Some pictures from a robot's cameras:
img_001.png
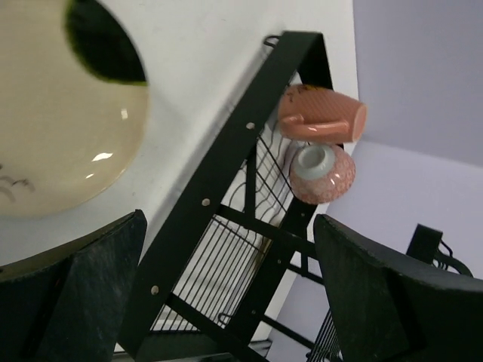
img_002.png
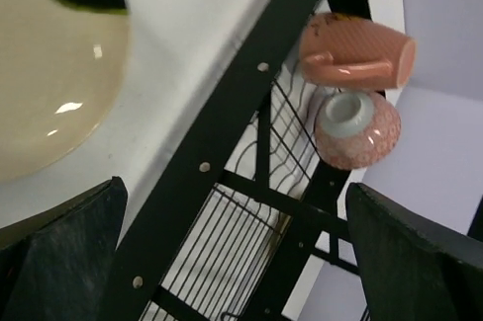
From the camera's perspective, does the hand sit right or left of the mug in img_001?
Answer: left
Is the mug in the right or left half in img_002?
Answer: right
